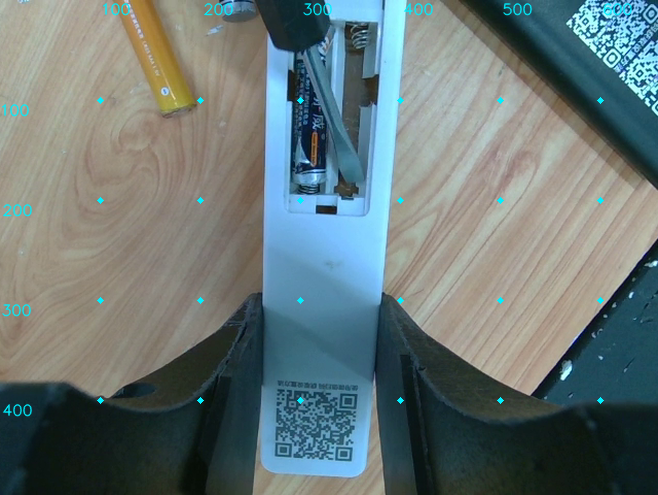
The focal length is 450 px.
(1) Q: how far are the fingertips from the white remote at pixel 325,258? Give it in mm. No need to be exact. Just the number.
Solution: 28
